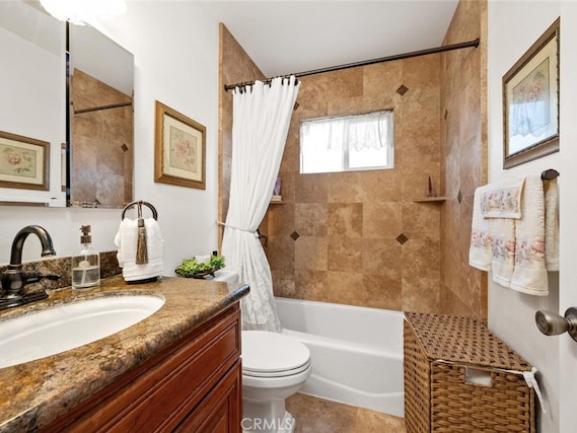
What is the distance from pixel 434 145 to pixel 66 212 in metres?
2.61

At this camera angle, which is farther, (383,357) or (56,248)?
(383,357)

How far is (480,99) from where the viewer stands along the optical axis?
1.48 meters

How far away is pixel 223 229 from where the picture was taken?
1942 millimetres

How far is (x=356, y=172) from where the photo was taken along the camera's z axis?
2.49 metres

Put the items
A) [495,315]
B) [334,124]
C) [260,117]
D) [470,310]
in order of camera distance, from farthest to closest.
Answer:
[334,124] > [260,117] > [470,310] > [495,315]

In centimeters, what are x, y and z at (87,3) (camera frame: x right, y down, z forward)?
(-79, -84, 98)

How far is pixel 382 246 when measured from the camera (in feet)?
7.91

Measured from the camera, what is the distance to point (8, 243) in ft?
2.54

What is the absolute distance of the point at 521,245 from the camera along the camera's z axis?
0.96m

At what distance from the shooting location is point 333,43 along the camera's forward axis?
219 centimetres

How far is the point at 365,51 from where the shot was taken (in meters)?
2.32

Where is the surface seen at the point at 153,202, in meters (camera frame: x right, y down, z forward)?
(-0.73, -0.08, 1.34)

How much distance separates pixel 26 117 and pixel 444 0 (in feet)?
7.97

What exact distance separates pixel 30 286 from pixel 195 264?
28.4 inches

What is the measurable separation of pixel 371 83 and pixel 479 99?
3.83 feet

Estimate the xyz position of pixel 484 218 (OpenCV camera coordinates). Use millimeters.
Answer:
(921, 10, 1217)

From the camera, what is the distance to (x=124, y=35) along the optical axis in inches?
46.5

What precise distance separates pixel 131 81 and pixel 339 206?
1.91m

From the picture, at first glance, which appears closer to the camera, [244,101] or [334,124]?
[244,101]

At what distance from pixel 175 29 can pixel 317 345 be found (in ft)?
7.23

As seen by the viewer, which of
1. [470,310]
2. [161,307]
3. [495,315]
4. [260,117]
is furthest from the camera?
[260,117]
